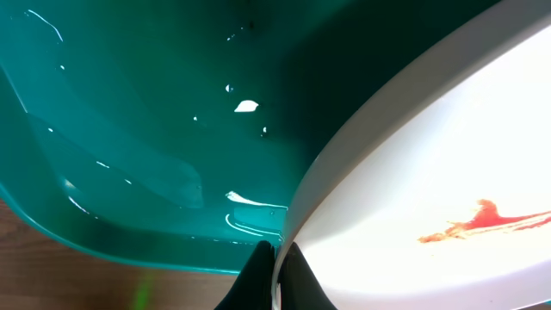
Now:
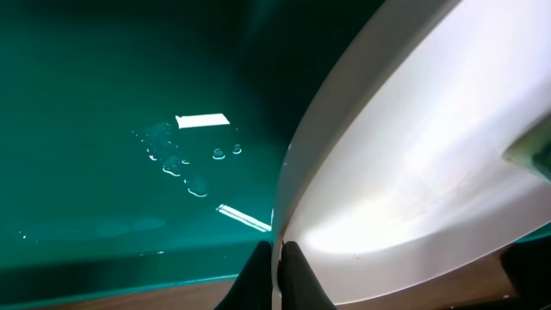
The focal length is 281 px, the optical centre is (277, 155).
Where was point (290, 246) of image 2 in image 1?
on the gripper
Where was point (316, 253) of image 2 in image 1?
[444, 282]
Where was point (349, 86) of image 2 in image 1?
on the gripper
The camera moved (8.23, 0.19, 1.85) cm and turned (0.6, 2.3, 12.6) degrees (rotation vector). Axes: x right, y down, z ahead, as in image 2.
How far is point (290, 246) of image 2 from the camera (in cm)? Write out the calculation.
Same point in image 1: it moves with the camera, so can't triangulate
Depth by eye: about 8.6 cm
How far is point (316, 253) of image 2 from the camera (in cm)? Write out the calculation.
Same point in image 1: (444, 282)
Lens distortion: small
Without the rotation = (444, 282) rotated by (-0.6, -2.3, -12.6) degrees = (453, 245)
Parallax in x = 453 - 316 = 137 px
Pixels from centre = 453 - 277 = 176 px
Depth = (focal length * move right - pixels from centre * move ahead) / parallax = (281 * 8.23 - 176 * 1.85) / 137 = (2312.63 - 325.6) / 137 = 1987.03 / 137 = 14.5 cm
